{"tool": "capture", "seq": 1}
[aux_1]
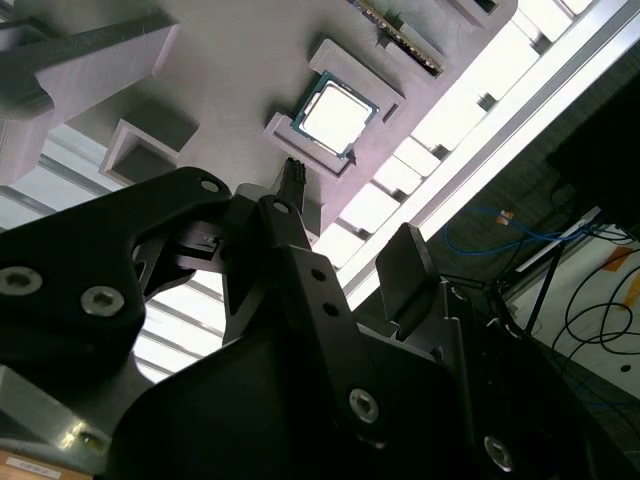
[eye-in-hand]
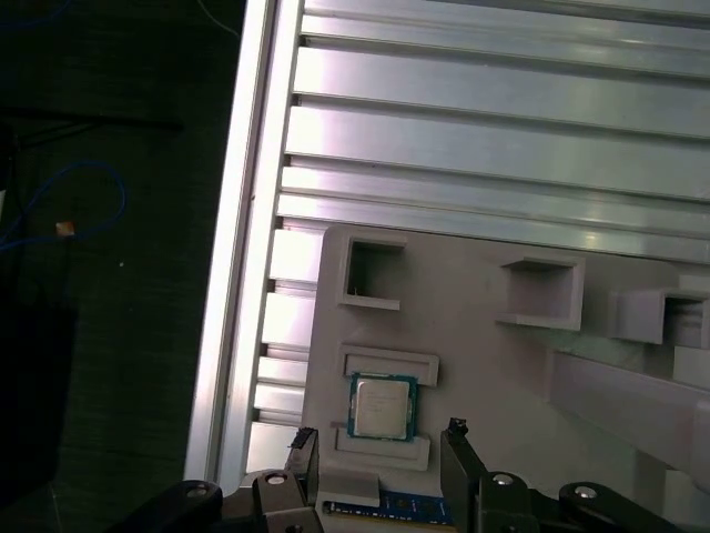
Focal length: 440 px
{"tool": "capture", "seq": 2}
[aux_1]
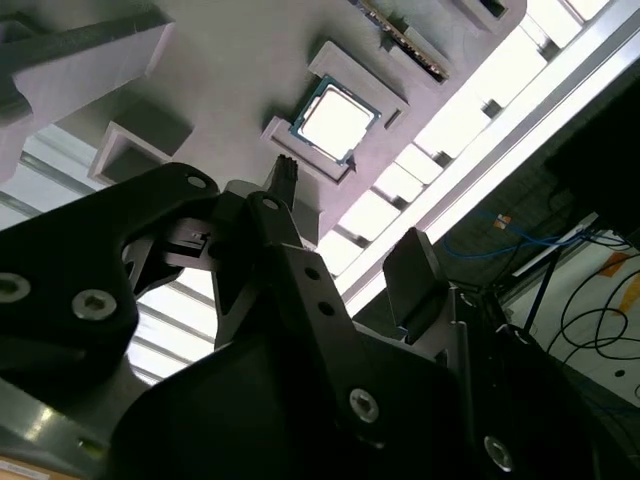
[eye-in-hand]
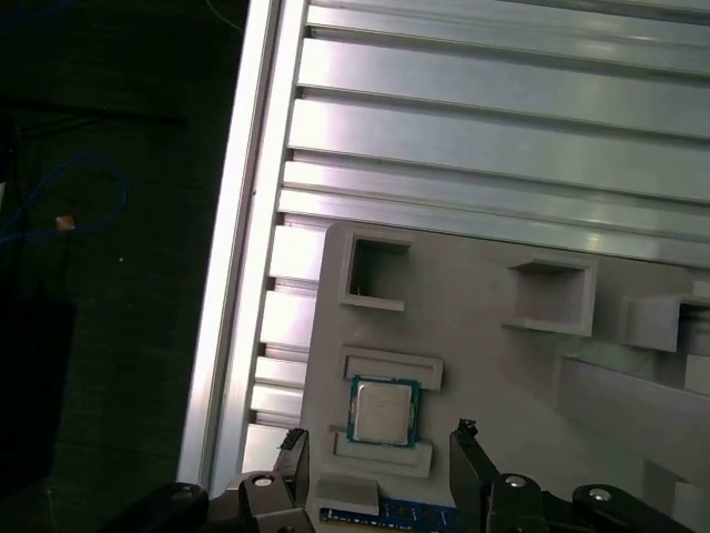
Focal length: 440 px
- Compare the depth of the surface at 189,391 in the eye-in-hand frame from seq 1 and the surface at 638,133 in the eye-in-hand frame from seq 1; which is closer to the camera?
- The surface at 638,133 in the eye-in-hand frame from seq 1.
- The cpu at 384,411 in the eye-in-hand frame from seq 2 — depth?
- 24.0cm.
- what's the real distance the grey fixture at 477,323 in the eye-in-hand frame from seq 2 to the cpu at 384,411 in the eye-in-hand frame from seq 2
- 7.4cm.
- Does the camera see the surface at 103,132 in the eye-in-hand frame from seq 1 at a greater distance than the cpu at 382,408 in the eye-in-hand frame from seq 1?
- Yep.
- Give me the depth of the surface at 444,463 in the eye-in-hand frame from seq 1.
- 14.4cm.
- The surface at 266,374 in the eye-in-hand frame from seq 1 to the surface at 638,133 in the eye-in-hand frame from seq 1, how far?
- 28.0cm.
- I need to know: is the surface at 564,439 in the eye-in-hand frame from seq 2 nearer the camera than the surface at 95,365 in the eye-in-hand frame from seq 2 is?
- Yep.
